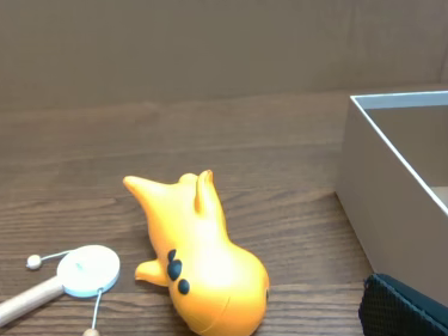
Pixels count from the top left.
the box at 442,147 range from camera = 35.0 centimeters.
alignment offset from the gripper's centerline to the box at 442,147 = Right by 24.4 centimeters; down by 8.0 centimeters.
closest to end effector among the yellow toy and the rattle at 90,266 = The yellow toy.
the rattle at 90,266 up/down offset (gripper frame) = Down by 14.9 centimeters.
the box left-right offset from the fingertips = Right by 24.4 centimeters.
